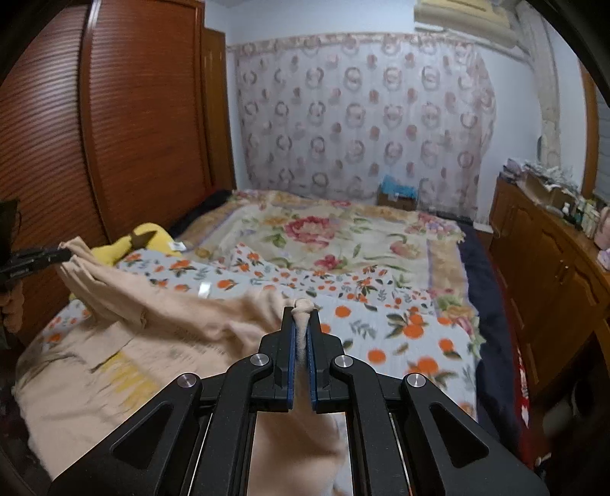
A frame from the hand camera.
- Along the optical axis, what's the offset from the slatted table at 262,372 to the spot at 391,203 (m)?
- Not found
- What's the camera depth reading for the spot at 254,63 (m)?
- About 1.64 m
